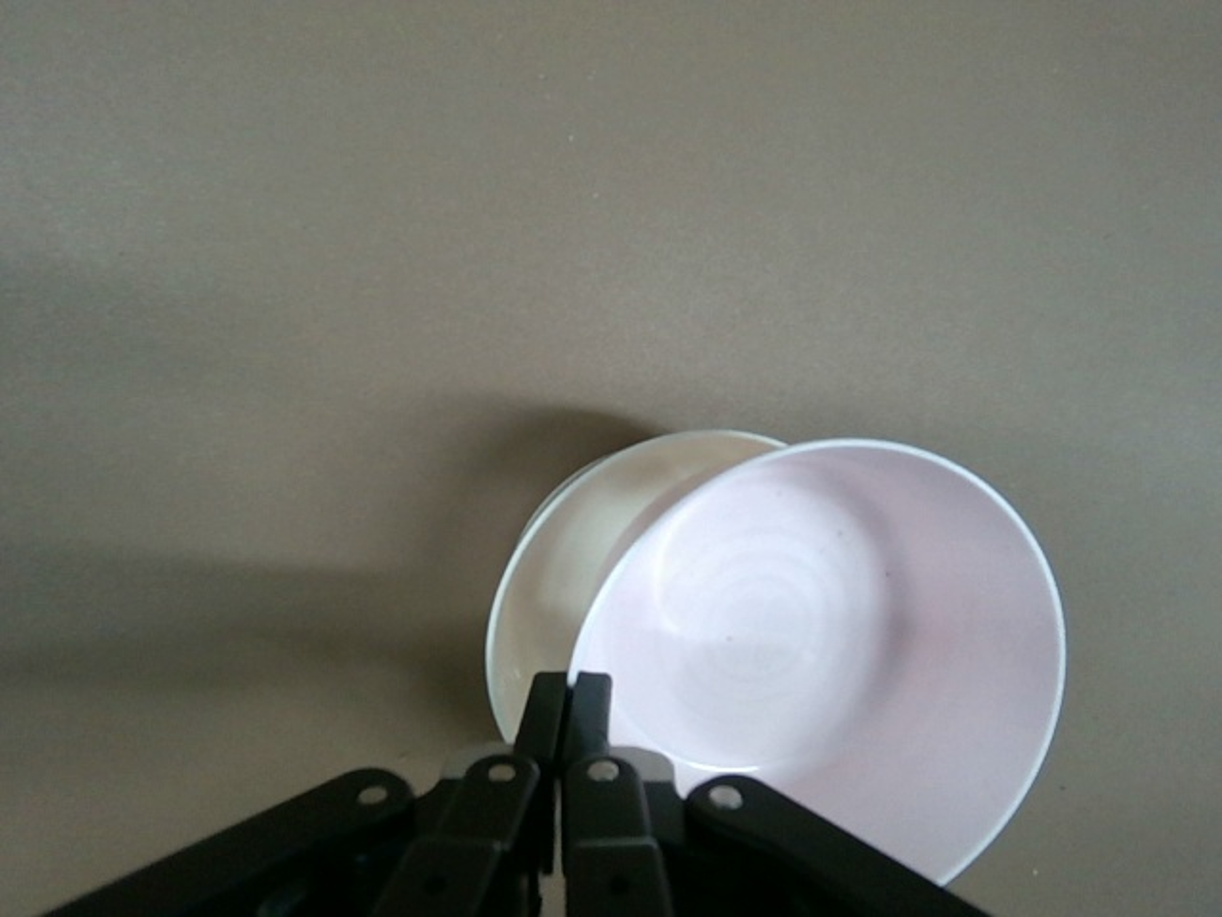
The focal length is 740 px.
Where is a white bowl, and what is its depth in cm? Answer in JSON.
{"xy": [562, 575], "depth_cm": 22.6}
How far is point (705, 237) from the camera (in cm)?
23.1
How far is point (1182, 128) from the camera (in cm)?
27.5
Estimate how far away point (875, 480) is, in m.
0.184
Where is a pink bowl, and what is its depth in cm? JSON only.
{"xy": [842, 640], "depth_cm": 20.6}
